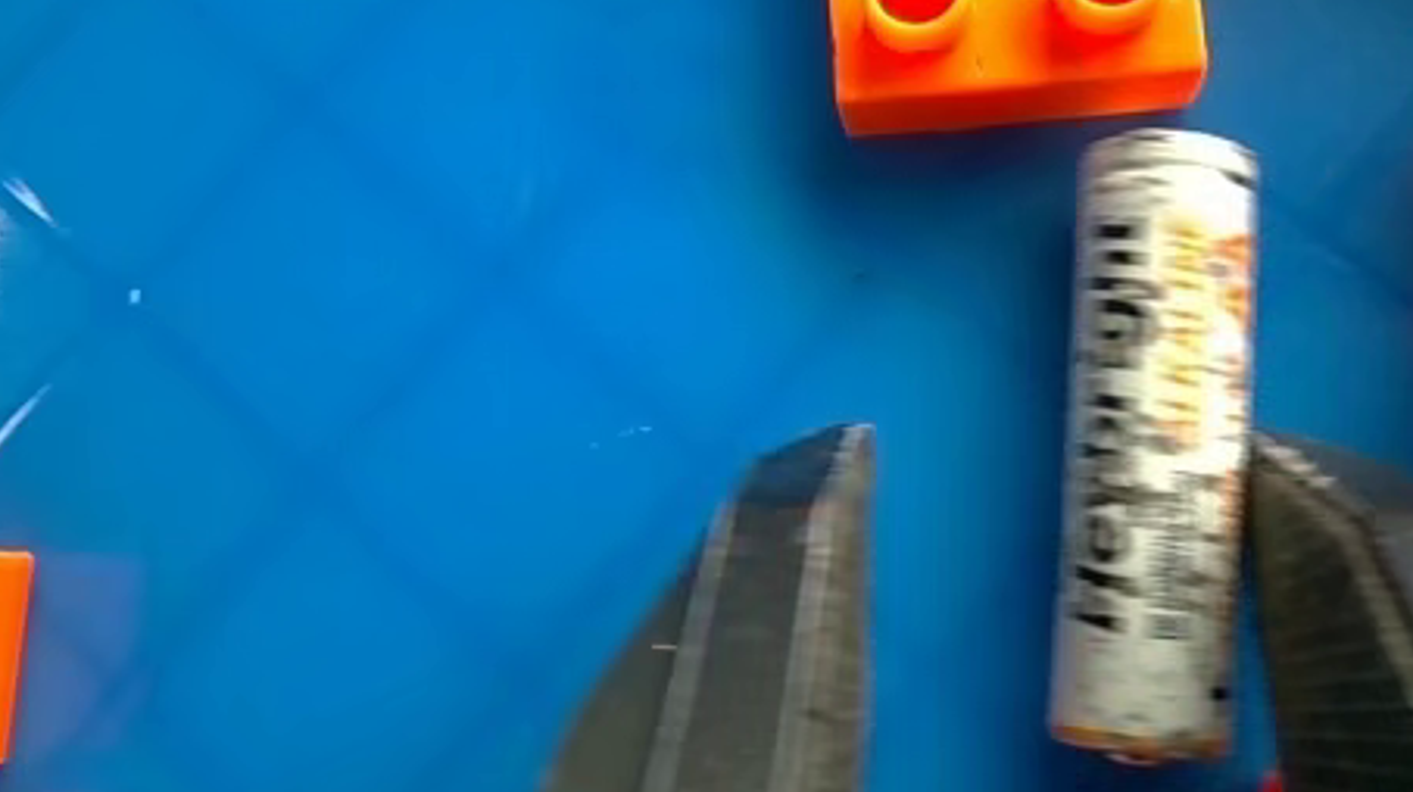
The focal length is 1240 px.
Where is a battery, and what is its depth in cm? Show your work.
Position in the image: (1158, 447)
Endpoints: (1138, 759), (1173, 131)
Span in the image = sqrt((1173 - 1138)^2 + (759 - 131)^2) = 629 px
Real span ≈ 4.9 cm
Distance from the camera = focal length * real span / span in the image = 1240 * 4.9 / 629 = 9.7 cm
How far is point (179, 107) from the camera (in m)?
0.129
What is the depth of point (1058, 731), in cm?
9.6
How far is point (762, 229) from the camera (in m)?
0.117
